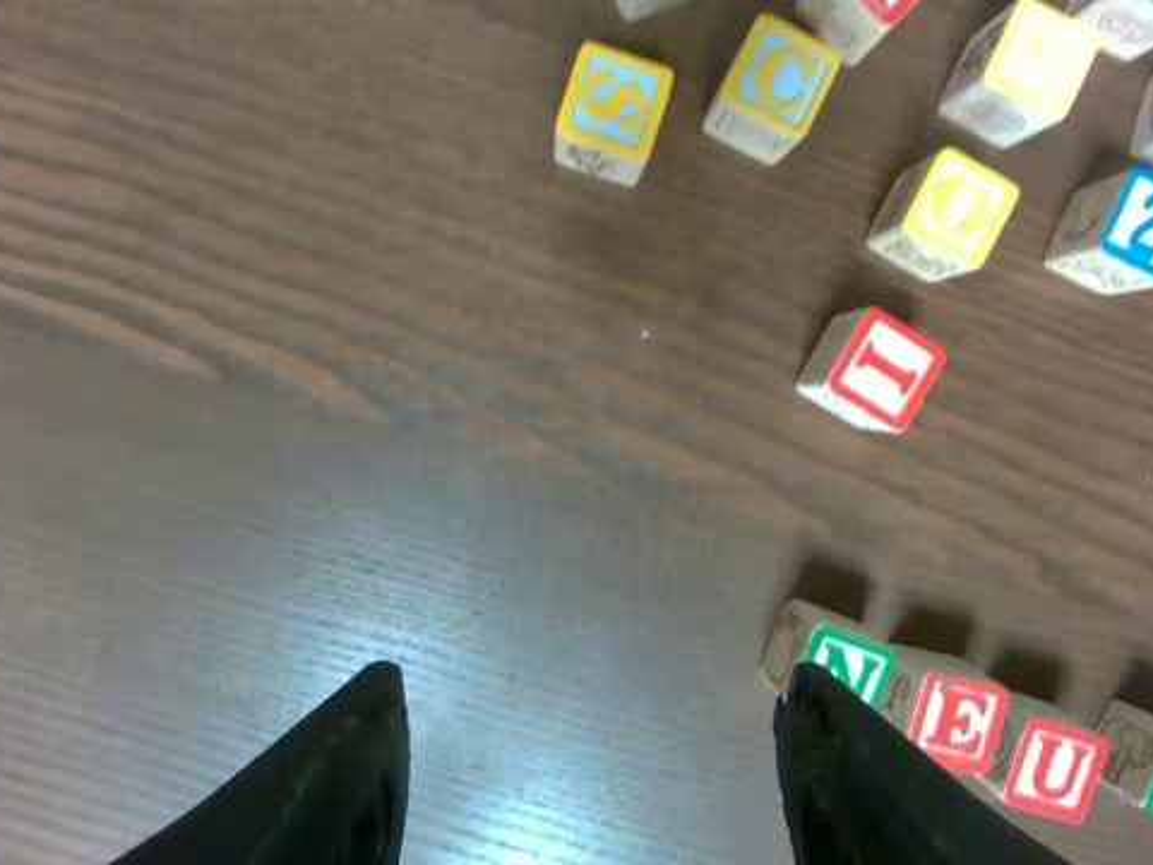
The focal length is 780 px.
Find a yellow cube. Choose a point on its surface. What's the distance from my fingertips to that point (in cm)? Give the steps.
Where the fingertips would meet: at (579, 709), depth ~ 9.5 cm
Yellow cube: at (952, 200), depth ~ 24.4 cm
Forward = object depth - fingertip depth = 24.4 - 9.5 = 14.9 cm
Right of the fingertips ~ 11.6 cm
Down from the fingertips ~ -10.7 cm
Straight-line distance = sqrt(forward**2 + right**2 + down**2) = sqrt(14.9**2 + 11.6**2 + (-10.7)**2) = 21.7 cm
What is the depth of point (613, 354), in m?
0.27
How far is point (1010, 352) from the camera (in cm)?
27.9
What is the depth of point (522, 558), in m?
0.27
